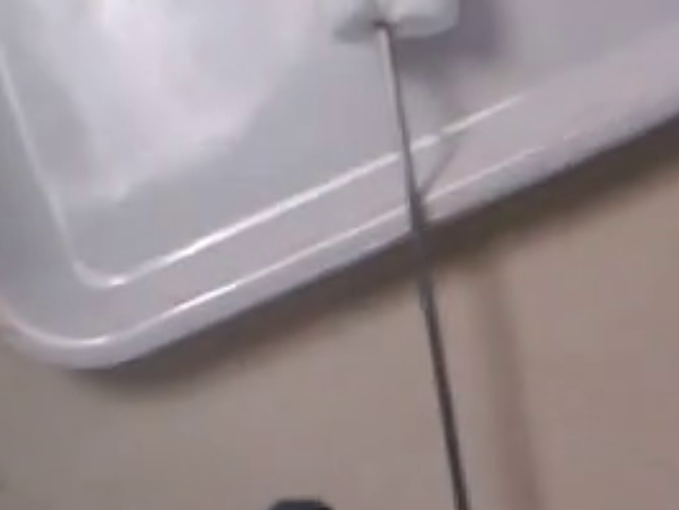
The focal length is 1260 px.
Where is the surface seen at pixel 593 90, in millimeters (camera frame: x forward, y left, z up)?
(245, -50, 32)

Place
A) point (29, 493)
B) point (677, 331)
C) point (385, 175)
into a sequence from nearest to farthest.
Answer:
point (677, 331) → point (385, 175) → point (29, 493)

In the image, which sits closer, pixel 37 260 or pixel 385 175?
pixel 385 175

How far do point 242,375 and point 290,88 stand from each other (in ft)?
0.200

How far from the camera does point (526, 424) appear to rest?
0.244m

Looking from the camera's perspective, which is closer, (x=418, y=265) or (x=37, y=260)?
(x=418, y=265)

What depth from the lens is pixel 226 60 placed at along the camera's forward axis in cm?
27.7

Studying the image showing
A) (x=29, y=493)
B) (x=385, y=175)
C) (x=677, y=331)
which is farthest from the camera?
(x=29, y=493)

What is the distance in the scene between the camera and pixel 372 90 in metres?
0.263

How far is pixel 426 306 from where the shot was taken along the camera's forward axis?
0.826 feet

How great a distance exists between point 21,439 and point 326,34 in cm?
10.9

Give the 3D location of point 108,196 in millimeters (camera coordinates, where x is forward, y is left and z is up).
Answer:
(283, 49, 13)

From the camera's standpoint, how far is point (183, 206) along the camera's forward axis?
27.6 cm

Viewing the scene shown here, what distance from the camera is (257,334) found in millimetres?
268

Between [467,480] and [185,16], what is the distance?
4.62 inches

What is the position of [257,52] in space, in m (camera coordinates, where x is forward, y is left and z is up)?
(0.274, 0.017, 0.043)

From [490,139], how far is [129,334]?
0.084 m

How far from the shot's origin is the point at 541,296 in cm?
24.6

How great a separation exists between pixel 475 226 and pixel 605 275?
29 millimetres

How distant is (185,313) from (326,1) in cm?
7.1

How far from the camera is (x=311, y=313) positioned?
26.4cm

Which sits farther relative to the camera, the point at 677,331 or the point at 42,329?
the point at 42,329

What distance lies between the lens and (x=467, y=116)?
0.255 metres
